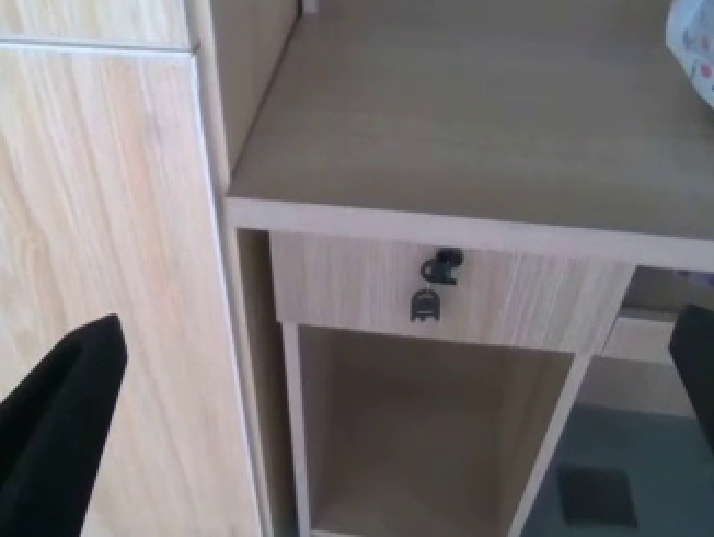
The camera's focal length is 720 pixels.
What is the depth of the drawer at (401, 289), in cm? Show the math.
Physical size ≈ 28.9 cm
Edges: (275, 278), (615, 309)
Size in pixels = √((615 − 275)² + (309 − 278)²) = 341 px
Distance from the camera = focal length × physical size ÷ size in pixels = 720 × 28.9 ÷ 341 = 61.0 cm
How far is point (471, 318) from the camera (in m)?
0.629
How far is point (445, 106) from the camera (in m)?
0.637
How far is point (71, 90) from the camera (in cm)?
50.3
